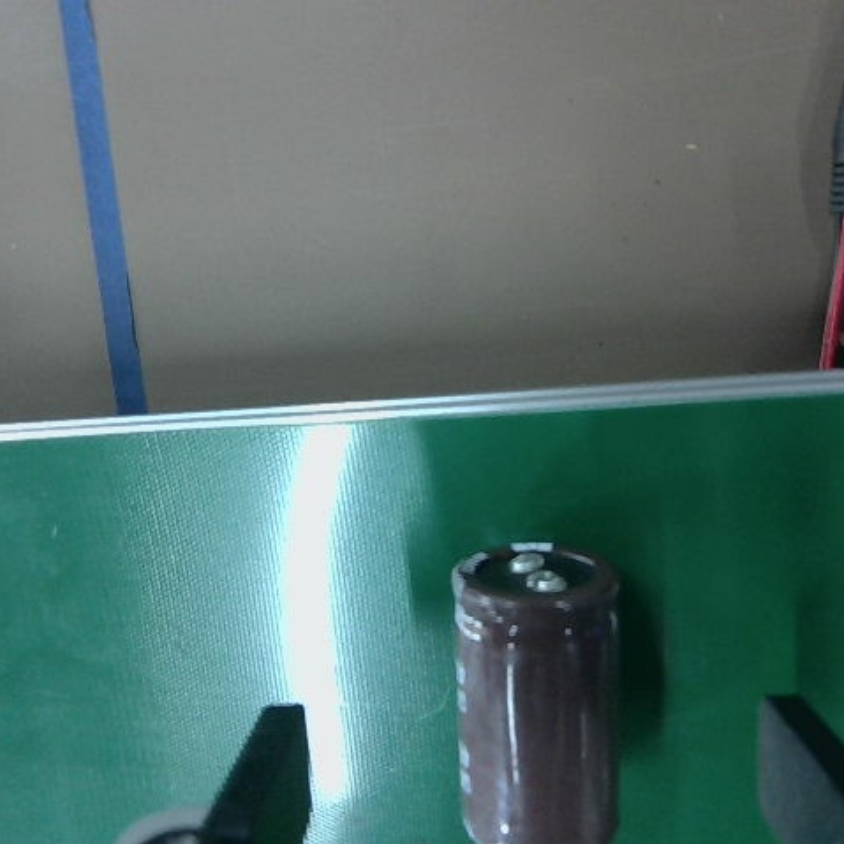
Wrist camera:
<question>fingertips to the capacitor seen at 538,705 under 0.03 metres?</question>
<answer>Yes.</answer>
